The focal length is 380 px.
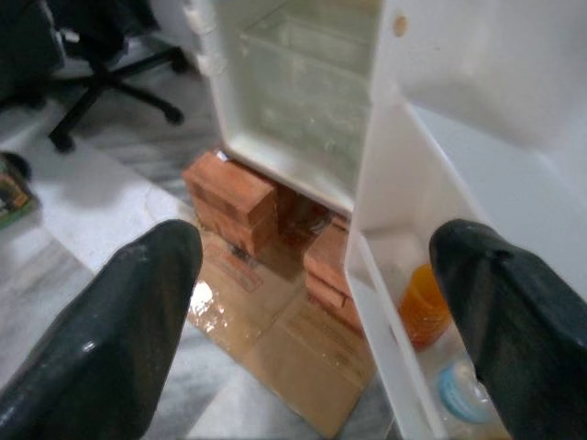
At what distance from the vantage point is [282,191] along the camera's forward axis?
34.66 inches

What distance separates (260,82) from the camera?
0.768 metres

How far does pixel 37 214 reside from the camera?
1.066 m

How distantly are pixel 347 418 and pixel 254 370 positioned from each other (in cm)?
20.9

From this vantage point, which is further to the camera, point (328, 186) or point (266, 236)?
point (266, 236)

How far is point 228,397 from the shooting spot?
30.04 inches

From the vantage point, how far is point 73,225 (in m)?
1.039

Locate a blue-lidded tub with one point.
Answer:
(467, 393)

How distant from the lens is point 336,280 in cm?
72.5

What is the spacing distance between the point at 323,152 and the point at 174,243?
73.6cm

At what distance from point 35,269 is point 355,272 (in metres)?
0.854

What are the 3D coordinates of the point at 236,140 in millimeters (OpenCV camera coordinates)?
(-135, -179, 840)

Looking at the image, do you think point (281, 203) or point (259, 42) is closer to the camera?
point (259, 42)

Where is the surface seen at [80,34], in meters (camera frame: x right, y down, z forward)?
(-0.513, -0.443, 0.882)

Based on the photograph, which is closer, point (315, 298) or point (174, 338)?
point (174, 338)

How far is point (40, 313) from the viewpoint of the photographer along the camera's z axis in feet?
2.905

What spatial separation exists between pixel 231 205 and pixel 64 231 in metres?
0.545

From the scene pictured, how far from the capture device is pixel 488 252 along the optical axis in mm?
76

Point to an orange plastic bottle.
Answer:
[424, 303]
